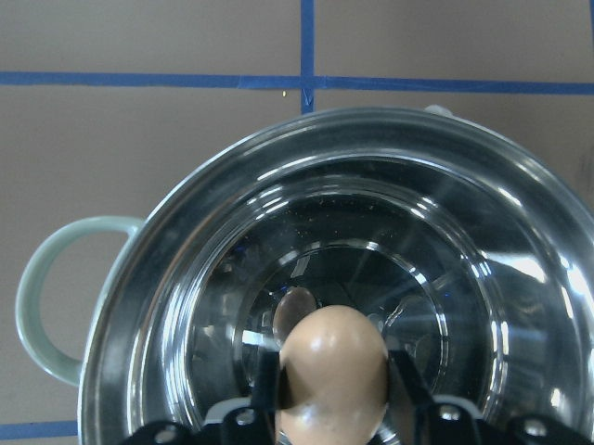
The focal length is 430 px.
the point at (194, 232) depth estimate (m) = 0.188
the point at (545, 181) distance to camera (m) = 0.193
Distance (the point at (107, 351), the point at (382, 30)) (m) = 0.289
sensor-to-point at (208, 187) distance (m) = 0.182
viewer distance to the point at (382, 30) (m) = 0.327
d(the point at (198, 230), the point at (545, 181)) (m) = 0.157
